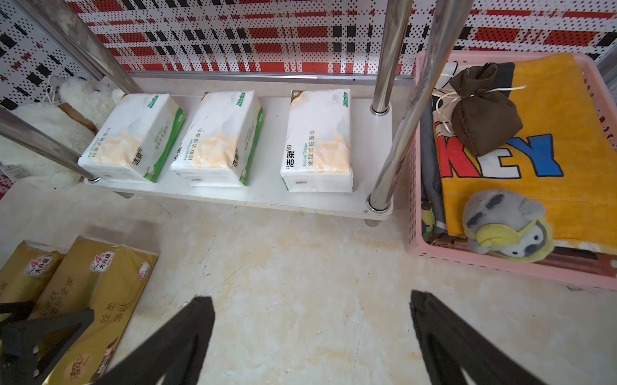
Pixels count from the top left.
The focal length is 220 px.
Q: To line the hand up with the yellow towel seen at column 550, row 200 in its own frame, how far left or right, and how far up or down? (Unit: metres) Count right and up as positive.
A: (0.285, -0.037)
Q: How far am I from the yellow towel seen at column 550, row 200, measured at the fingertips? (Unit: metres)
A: 0.331
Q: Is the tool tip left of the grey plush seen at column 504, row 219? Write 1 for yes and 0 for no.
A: 1
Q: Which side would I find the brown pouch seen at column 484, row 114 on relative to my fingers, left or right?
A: right
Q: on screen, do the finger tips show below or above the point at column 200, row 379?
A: above
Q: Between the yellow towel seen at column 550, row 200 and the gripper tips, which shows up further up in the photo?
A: the yellow towel seen at column 550, row 200
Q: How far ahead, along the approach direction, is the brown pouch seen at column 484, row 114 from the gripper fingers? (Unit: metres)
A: 0.234
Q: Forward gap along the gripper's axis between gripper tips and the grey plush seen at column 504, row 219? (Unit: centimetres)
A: 12.0
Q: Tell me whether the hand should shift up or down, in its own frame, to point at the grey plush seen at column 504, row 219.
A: down
